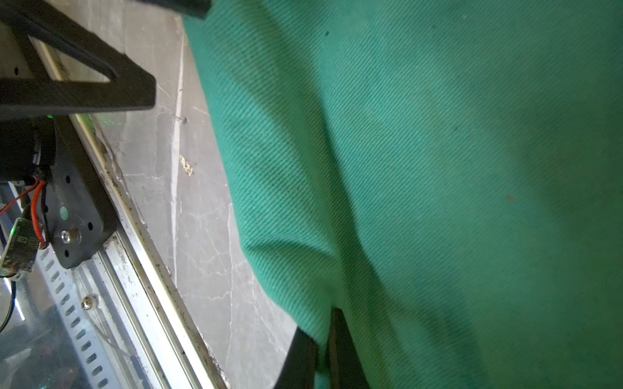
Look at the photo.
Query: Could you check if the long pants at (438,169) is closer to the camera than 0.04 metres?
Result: No.
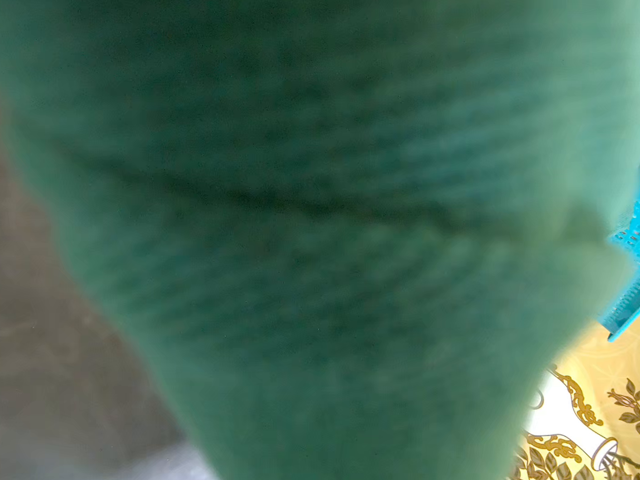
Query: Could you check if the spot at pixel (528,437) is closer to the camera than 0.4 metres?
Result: No.
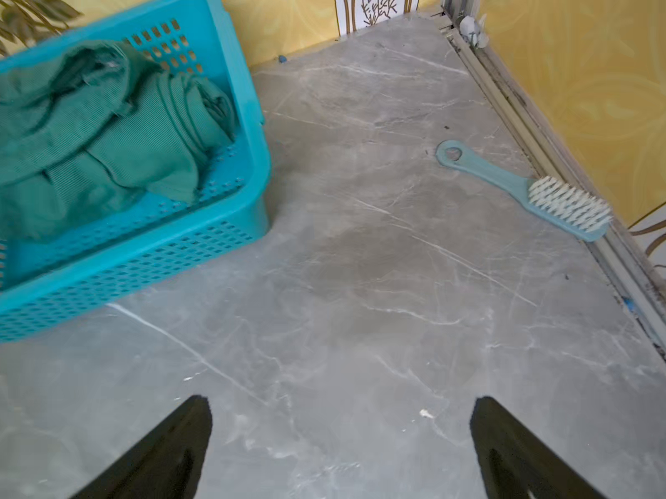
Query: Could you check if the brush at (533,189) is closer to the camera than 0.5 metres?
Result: Yes.
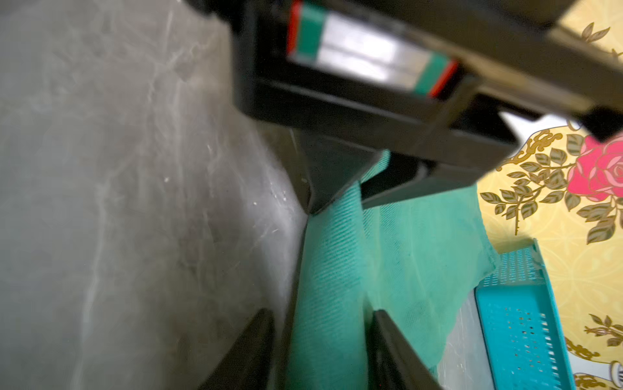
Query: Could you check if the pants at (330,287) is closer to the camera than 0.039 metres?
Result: No.
